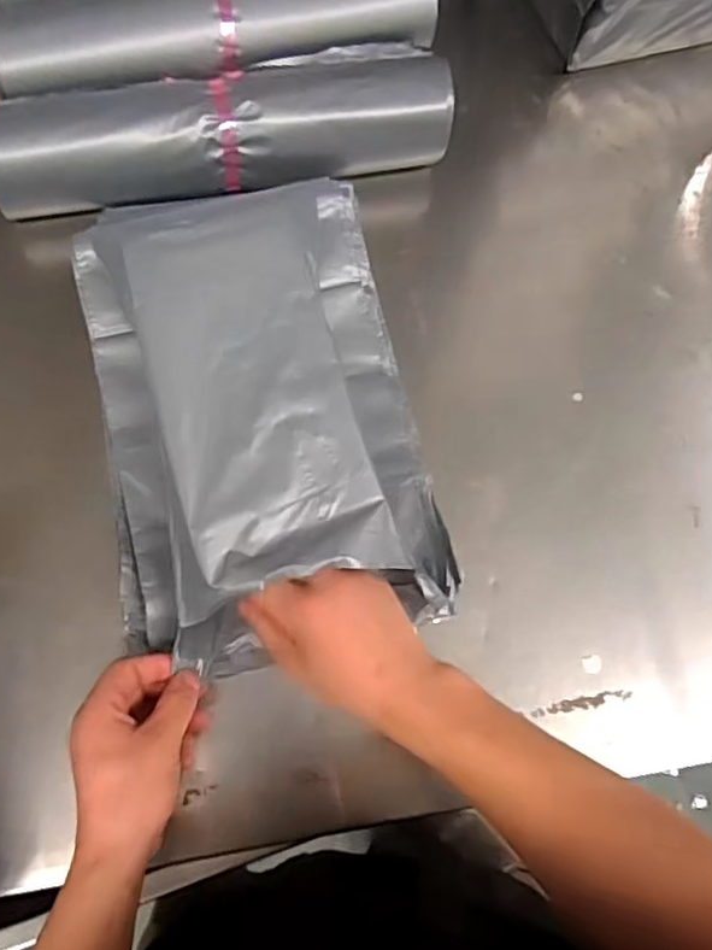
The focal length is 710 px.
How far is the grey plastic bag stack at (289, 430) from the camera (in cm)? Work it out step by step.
Edge pixels: (190, 202), (261, 668)
Actual span ≈ 35.3 cm
Span in pixels = √((261 − 190)² + (668 − 202)²) = 471 px
Depth = focal length × actual span ÷ span in pixels = 710 × 35.3 ÷ 471 = 53.2 cm
